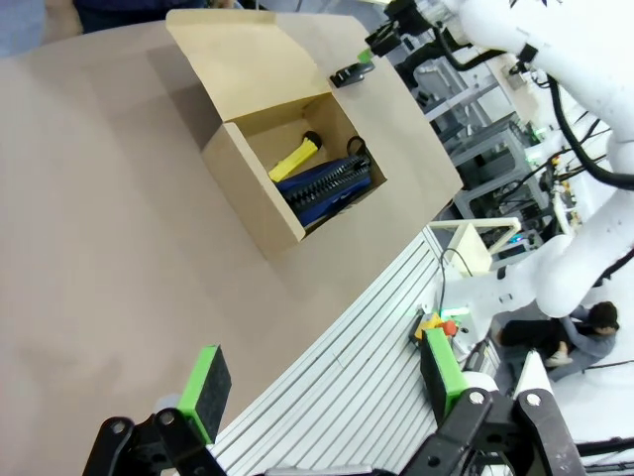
between the yellow-and-black knife at (295,158) and the spot at (390,164) which is further from camera
the spot at (390,164)

The pouch at (327,182) is how far from the camera?
19.6 inches

Compute the depth of the spot at (440,67) in camera coordinates.
137.6 inches

